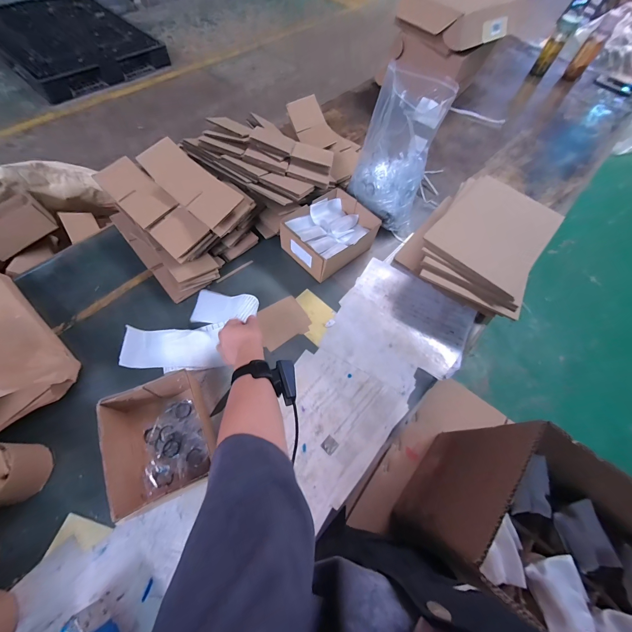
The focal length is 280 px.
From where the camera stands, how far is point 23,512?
472 millimetres

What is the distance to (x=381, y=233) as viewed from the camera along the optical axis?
0.81 m

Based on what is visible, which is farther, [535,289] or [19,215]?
[535,289]

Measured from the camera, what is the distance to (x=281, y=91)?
2.02 meters

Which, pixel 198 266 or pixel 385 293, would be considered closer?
pixel 198 266

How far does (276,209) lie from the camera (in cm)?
63.5

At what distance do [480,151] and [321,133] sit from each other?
1.775 feet

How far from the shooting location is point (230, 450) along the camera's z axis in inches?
11.45

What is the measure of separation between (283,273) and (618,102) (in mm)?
1611

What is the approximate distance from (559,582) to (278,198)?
83.9 cm

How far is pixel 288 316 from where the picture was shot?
25.12 inches

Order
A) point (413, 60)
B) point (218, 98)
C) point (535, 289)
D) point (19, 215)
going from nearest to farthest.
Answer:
point (19, 215) < point (413, 60) < point (535, 289) < point (218, 98)

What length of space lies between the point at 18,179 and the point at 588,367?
2563 mm

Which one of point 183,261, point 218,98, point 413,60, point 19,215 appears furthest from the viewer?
point 218,98

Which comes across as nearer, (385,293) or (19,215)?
(385,293)

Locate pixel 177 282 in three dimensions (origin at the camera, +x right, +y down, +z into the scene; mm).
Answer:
(-299, -73, 611)

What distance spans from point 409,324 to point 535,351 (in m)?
1.32

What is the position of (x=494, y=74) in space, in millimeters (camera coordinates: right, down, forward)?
(750, -1015, 1184)

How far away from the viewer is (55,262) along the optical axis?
68.3cm

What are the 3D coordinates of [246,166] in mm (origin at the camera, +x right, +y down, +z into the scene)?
(-162, -349, 657)

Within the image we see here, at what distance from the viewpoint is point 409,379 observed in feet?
1.95

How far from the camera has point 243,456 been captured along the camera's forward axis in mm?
284

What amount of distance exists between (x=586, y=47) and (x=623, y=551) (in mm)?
1767
